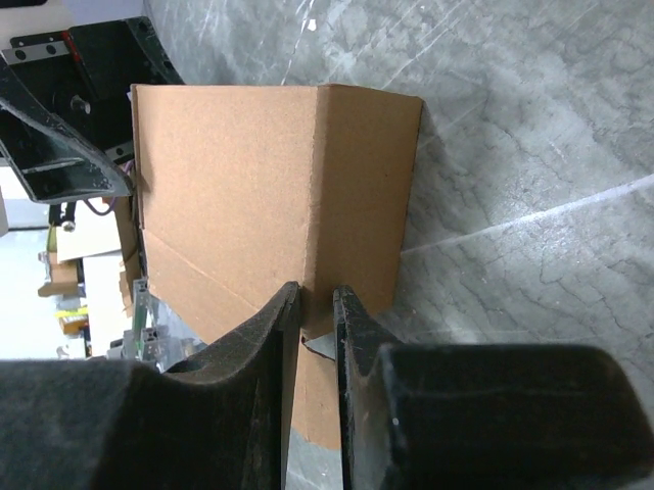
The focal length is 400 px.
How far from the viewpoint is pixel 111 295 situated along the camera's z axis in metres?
2.758

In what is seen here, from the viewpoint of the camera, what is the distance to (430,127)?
155 mm

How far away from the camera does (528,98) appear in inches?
4.76

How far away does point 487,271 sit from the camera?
0.453 feet

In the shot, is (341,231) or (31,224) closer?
(341,231)

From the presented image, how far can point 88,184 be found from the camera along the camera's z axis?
25.8cm

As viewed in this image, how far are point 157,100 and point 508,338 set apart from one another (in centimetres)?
21.5

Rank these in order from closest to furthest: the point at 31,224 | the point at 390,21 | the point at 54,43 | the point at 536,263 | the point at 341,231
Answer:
the point at 536,263
the point at 341,231
the point at 390,21
the point at 54,43
the point at 31,224

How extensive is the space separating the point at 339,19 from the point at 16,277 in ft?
11.271

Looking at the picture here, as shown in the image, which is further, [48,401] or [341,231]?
[341,231]

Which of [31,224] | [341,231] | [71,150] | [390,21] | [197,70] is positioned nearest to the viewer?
[341,231]

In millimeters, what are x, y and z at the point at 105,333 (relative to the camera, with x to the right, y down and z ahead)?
(-1503, 599, 2615)

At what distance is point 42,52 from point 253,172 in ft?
0.735

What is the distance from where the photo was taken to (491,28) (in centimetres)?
13.0

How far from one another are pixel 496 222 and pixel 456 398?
0.113 meters

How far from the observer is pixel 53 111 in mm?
282

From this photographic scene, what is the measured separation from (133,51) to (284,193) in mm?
254

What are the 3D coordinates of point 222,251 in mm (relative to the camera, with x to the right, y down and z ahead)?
(-54, 5, 193)

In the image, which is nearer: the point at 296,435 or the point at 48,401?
the point at 48,401

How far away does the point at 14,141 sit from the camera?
0.254 meters

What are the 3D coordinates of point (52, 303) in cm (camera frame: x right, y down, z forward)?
(-200.4, 43.8, 282.3)

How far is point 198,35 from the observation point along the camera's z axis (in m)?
0.413
